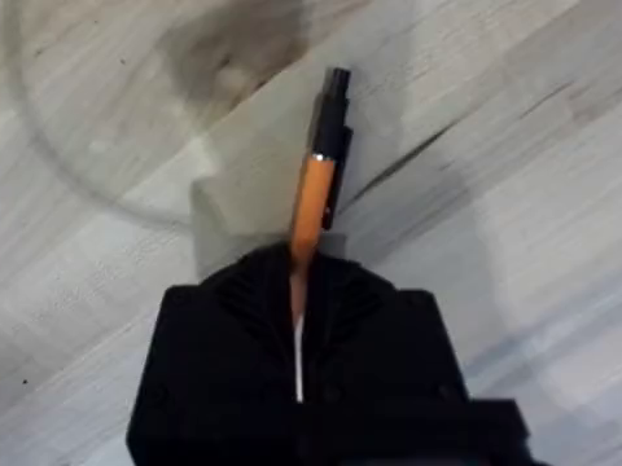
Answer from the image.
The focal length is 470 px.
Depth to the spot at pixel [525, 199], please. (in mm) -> 206 millimeters
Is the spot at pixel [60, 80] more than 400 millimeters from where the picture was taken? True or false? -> false
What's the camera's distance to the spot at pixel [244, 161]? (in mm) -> 187 millimeters
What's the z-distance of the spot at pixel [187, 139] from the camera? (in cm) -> 18.1 centimeters
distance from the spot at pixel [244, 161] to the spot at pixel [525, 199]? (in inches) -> 4.8 inches
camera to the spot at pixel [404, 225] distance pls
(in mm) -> 206 millimeters
